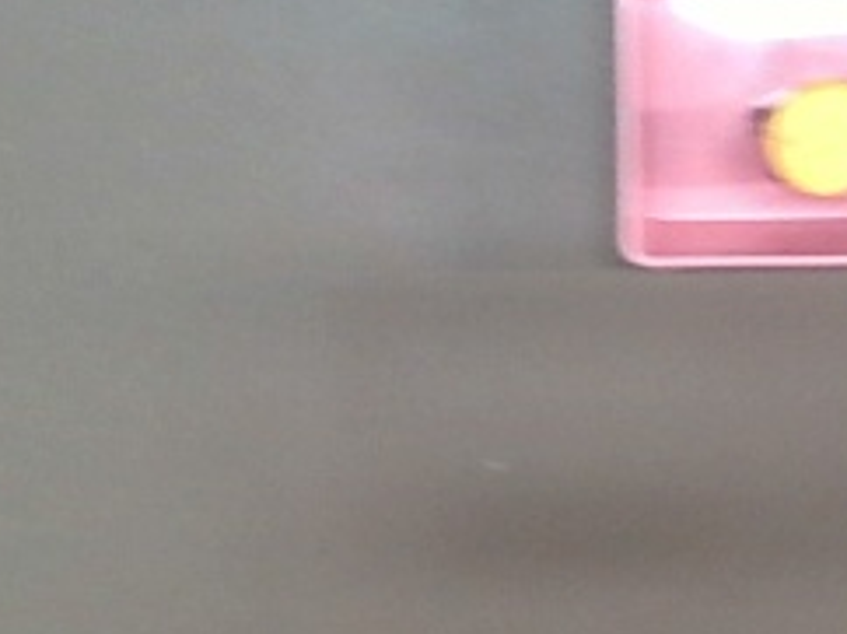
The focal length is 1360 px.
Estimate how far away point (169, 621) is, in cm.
58.3
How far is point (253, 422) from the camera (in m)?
0.56
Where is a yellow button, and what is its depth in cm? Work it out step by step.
Location: (831, 138)
Opposite edges: (827, 82), (827, 197)
Span in the image = 197 - 82 = 115 px
Actual span ~ 3.8 cm
Distance from the camera = focal length * actual span / span in the image = 1360 * 3.8 / 115 = 44.9 cm
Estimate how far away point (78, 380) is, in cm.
56.2
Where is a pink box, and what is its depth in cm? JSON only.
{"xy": [838, 243], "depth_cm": 52.4}
